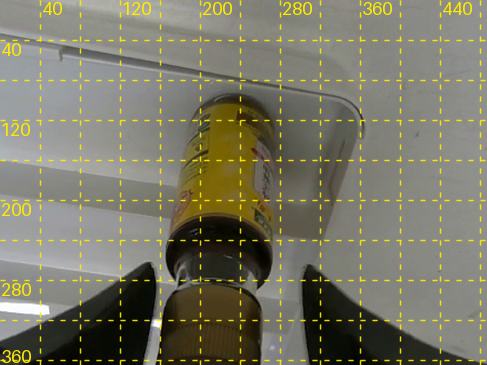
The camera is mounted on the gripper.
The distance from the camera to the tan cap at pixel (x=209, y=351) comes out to 11 centimeters.
